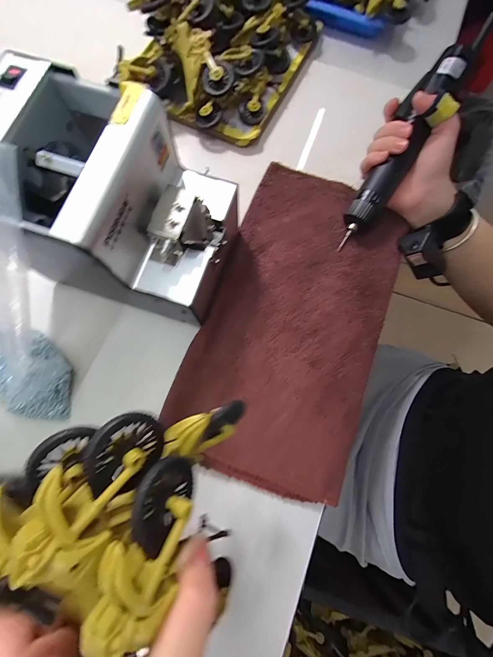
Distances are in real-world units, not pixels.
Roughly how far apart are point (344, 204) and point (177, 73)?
0.841 ft

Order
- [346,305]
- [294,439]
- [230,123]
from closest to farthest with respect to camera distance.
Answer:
[294,439] → [346,305] → [230,123]

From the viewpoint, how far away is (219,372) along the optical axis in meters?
0.281

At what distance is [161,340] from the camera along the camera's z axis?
282 millimetres

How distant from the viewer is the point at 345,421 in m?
0.276

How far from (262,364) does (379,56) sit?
47.7 cm

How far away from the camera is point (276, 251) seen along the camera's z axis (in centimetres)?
31.2

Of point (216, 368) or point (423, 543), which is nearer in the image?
point (216, 368)

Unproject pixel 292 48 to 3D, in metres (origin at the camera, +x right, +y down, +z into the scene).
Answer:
(0.064, -0.389, 0.378)

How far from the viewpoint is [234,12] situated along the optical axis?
339mm

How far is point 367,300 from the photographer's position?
0.304 meters

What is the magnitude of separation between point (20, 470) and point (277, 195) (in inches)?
15.51

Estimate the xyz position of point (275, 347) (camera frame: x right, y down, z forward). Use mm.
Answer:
(31, 20, 292)

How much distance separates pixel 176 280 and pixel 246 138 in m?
0.237

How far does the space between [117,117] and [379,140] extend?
261 mm

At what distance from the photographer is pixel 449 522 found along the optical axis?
314 millimetres

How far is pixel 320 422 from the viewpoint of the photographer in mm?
275

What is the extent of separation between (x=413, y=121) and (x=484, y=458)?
1.261 ft

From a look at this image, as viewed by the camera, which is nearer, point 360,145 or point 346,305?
point 346,305

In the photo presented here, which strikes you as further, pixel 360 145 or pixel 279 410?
pixel 360 145

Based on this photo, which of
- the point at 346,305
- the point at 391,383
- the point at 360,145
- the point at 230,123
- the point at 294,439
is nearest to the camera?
the point at 294,439

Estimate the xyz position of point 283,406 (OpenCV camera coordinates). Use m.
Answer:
(0.038, 0.080, 0.277)

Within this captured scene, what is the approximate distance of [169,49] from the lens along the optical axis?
323mm
